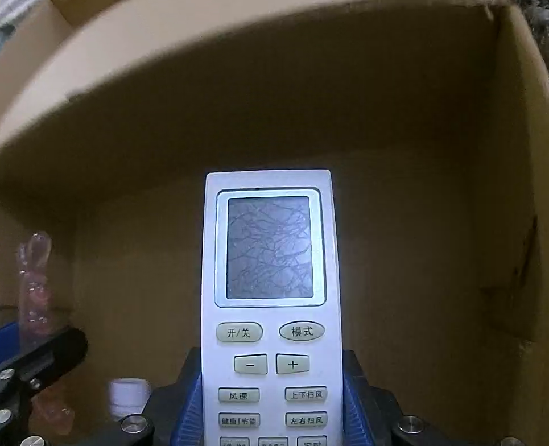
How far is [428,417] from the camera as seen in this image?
139 mm

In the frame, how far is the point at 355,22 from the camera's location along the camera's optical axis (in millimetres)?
89

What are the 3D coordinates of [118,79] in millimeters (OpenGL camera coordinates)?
(-55, 53, -110)

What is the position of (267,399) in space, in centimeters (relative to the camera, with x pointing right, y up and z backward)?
(-0.2, -5.3, -9.6)

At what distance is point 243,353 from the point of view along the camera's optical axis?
102 mm

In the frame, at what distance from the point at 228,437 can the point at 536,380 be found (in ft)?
0.329

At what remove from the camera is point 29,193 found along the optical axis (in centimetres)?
20.0

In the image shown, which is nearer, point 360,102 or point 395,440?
point 395,440

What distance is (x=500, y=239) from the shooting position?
11.9 cm

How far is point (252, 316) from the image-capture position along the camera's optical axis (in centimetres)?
10.5

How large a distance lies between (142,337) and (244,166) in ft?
0.404

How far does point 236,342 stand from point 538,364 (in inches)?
3.82

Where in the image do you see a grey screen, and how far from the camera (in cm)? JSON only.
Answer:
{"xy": [271, 248], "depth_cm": 11.2}

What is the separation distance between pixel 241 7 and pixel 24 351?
15.5 centimetres

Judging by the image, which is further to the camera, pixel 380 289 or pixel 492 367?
pixel 380 289

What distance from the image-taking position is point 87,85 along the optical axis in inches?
4.57

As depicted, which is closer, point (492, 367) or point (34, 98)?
point (492, 367)

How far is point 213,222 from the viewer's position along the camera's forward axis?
11.6 centimetres
